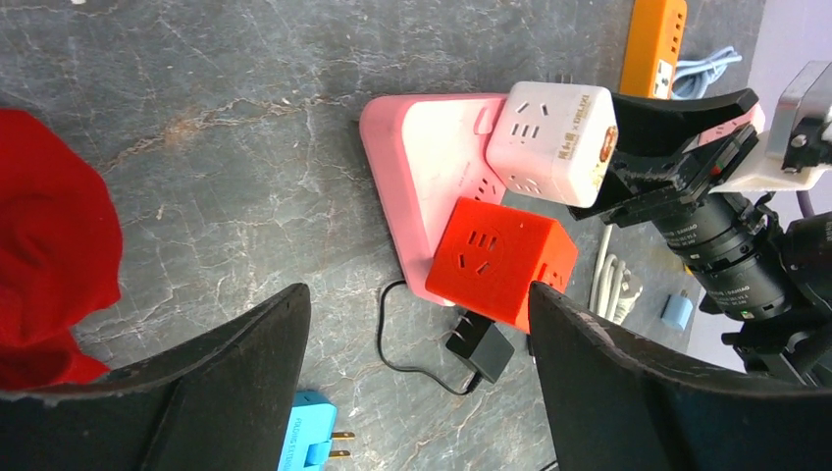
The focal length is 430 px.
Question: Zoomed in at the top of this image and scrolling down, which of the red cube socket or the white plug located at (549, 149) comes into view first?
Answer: the white plug

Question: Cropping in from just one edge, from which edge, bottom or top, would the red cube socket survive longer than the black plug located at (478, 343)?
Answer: bottom

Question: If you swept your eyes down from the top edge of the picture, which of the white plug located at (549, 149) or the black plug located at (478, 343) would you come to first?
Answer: the white plug

